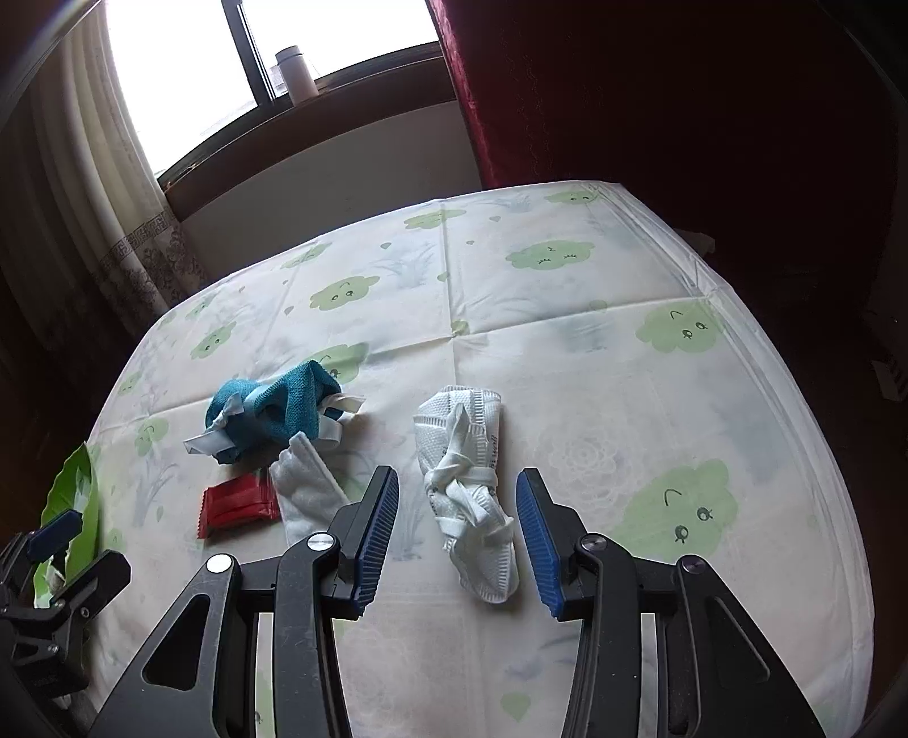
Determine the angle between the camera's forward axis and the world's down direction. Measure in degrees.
43°
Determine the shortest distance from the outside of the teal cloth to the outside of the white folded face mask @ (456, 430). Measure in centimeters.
4.8 centimeters
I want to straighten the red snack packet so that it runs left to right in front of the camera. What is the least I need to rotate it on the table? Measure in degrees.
17°
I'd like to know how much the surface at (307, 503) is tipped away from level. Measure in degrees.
39°
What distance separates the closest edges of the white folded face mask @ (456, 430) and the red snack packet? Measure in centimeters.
8.7 centimeters
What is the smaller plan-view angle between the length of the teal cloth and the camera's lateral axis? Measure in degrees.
2°
